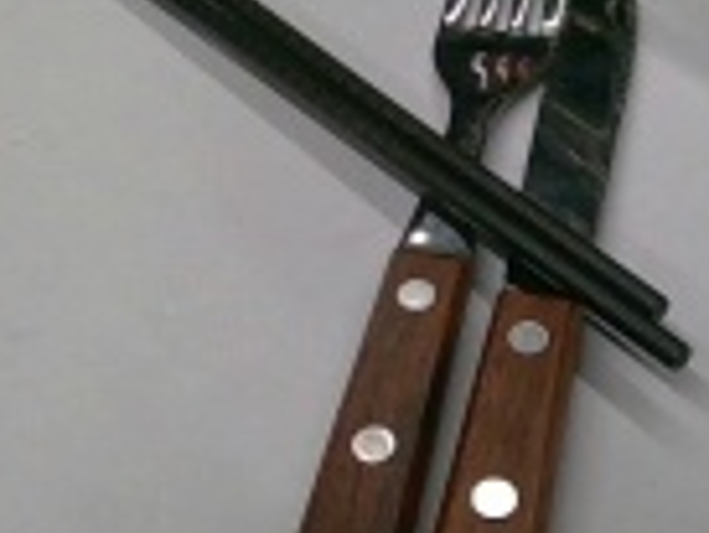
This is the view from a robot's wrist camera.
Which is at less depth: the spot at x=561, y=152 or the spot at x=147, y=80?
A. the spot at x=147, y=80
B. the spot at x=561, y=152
B

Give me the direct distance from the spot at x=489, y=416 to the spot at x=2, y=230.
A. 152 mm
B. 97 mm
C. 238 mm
B

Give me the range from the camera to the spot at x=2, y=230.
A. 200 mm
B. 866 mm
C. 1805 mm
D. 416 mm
A

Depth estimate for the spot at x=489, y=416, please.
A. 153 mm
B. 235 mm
A

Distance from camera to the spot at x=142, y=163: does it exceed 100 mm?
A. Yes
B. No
A

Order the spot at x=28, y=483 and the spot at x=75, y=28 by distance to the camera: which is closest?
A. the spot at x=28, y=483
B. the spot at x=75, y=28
A

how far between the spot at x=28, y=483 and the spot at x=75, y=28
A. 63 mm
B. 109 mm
B

